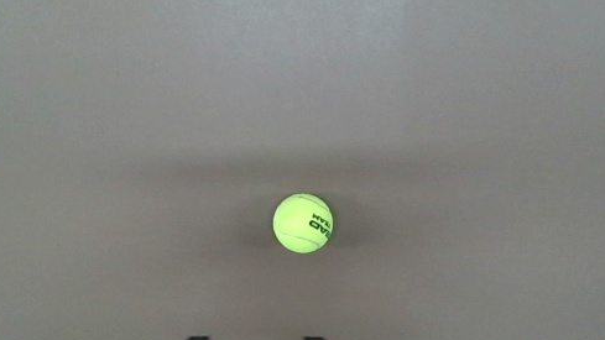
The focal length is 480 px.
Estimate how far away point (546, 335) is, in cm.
56.0
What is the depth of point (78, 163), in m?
0.526
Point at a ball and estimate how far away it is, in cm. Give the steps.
Location: (303, 223)
Endpoints: (272, 223), (333, 223)
Size in the image = 333 − 272 = 61 px
Physical size ≈ 6.1 cm
Distance from the camera = focal length × physical size / size in the image = 480 × 6.1 / 61 = 48.0 cm
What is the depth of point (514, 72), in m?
0.478
